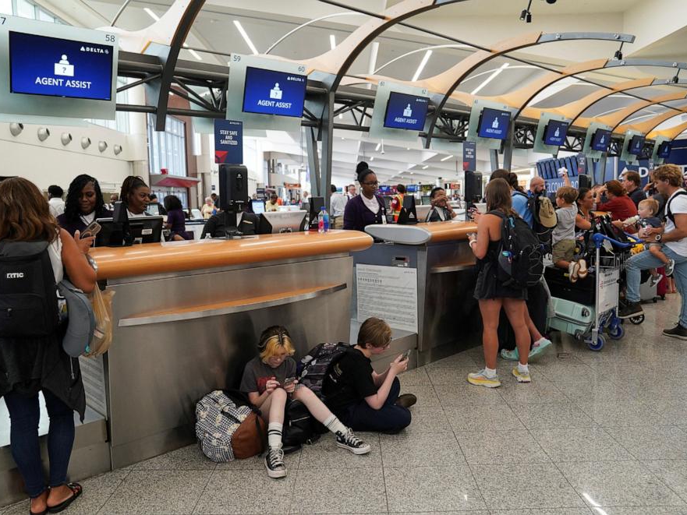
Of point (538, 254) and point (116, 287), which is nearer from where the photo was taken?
point (116, 287)

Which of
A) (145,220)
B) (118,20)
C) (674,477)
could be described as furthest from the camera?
(118,20)

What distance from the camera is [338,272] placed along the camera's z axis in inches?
143

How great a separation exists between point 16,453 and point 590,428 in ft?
10.1

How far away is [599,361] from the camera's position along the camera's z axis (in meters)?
4.38

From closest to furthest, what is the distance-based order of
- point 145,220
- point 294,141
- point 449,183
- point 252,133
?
point 145,220 → point 252,133 → point 449,183 → point 294,141

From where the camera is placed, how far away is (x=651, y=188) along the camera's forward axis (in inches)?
318

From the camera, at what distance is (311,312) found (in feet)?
11.4

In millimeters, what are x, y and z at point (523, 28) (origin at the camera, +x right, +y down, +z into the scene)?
(4376, -5568, 12095)

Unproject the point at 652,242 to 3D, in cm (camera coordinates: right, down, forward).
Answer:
(308, -15, 497)

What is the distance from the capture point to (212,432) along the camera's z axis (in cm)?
266

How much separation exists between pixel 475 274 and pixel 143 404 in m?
3.25

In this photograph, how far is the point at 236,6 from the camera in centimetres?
957

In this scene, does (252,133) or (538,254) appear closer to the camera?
(538,254)

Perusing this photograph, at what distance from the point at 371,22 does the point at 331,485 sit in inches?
278

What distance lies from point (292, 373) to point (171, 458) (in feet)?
2.66

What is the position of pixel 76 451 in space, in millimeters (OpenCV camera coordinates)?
(-1348, 979, 2497)

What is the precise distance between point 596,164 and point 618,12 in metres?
6.52

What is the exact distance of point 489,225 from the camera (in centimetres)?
367

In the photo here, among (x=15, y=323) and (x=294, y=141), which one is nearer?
(x=15, y=323)

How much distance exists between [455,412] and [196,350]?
68.6 inches

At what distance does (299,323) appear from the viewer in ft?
11.2

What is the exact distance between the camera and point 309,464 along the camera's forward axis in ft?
8.76
